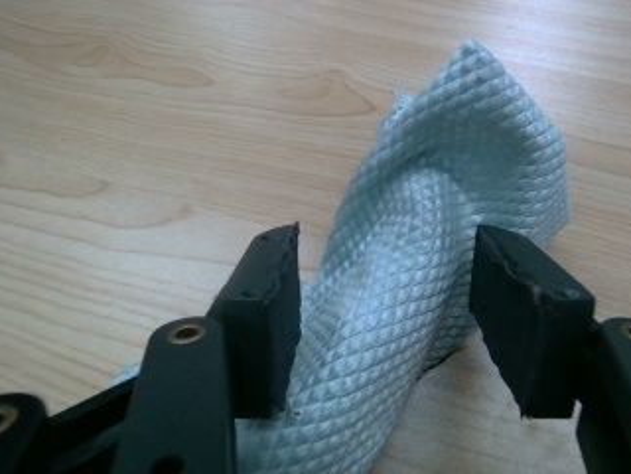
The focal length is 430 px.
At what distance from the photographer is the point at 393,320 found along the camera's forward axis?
0.292ft

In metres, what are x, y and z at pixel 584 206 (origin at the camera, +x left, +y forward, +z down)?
(-0.088, 0.133, -0.010)

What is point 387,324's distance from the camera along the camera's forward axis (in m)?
0.088

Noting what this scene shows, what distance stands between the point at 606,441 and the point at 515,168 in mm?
53

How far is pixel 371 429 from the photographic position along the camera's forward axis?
0.077 metres

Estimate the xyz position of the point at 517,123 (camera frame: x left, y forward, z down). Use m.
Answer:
(-0.042, 0.085, -0.023)

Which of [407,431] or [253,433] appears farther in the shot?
[407,431]

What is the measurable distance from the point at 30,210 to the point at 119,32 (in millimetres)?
94

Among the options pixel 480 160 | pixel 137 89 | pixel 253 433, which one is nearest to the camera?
pixel 253 433

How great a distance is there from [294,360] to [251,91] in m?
0.123

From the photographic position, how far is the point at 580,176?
0.138 m

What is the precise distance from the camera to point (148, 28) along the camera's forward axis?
0.199 meters

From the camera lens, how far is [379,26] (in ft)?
0.605

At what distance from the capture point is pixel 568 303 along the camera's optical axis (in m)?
0.062

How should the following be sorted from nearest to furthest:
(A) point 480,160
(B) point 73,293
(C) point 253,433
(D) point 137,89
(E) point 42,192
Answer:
(C) point 253,433 < (A) point 480,160 < (B) point 73,293 < (E) point 42,192 < (D) point 137,89

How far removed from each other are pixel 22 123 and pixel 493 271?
18.4 cm

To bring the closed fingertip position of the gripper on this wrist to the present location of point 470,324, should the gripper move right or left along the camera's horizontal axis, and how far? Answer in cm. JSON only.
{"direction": "right", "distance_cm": 2.1}

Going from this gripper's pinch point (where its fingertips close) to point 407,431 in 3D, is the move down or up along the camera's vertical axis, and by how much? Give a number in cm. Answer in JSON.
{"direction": "down", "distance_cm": 4.4}

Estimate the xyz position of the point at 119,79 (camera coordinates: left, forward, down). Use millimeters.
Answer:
(80, 183, -65)

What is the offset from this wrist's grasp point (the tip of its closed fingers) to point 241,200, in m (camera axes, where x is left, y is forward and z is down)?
(0.043, 0.036, -0.019)

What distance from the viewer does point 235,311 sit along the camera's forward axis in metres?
0.068

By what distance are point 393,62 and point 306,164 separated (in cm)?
6.1

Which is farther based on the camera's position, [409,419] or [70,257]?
[70,257]

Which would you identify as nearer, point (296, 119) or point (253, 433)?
point (253, 433)

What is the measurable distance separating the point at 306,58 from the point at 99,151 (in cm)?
8.8

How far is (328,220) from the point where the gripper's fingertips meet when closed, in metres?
0.034

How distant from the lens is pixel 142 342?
12.7 cm
